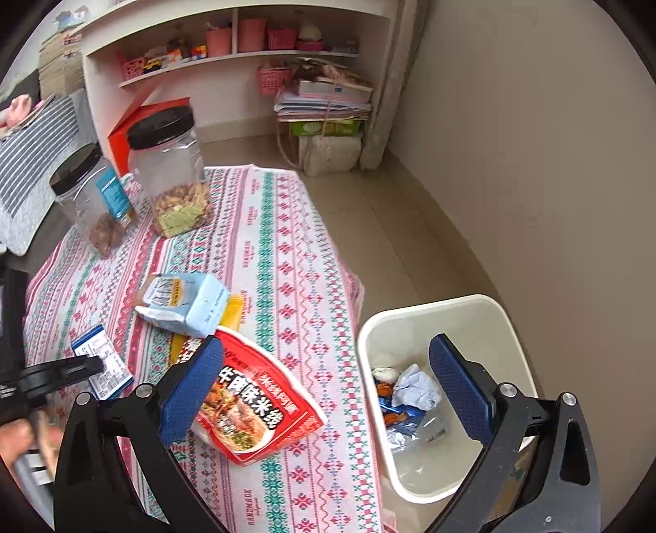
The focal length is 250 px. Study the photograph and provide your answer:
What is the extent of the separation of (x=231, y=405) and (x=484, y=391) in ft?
0.528

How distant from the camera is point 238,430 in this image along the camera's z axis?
5.60 inches

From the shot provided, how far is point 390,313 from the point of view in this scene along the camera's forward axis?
27.8cm

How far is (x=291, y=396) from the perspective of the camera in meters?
0.178

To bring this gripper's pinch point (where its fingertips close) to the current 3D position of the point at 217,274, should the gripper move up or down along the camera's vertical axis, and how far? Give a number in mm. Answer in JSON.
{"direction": "up", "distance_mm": 28}

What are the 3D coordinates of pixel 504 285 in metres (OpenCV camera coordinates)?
(0.433, 0.044, 0.512)

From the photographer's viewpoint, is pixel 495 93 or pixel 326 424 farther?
pixel 495 93

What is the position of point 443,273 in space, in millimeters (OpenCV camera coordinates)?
(325, 18, 664)

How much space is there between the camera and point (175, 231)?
1.020 ft

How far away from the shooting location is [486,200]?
1.746ft

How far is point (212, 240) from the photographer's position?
0.310 meters

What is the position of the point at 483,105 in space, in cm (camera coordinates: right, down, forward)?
(39.4, -41.1, 45.2)

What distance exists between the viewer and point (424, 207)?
0.784 meters

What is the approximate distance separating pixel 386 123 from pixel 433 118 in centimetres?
17.4

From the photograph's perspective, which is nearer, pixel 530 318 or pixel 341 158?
pixel 530 318

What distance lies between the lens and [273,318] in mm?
261

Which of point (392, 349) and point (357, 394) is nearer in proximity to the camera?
point (357, 394)

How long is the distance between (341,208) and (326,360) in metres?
0.615

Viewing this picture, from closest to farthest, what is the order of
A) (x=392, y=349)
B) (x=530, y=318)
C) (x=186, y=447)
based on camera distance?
(x=186, y=447) → (x=392, y=349) → (x=530, y=318)

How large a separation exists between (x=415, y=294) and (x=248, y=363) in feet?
1.705

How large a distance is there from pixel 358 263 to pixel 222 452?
22.31 inches

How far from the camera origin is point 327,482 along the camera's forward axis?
0.164 meters

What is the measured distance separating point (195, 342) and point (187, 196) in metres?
0.199

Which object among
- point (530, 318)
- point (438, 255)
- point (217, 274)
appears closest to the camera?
point (217, 274)

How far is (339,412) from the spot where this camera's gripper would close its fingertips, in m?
0.126

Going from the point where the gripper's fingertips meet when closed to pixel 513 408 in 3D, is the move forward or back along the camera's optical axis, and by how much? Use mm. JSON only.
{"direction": "back", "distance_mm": 78}

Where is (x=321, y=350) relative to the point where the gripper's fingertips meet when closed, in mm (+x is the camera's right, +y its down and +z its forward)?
(-8, 47, 116)
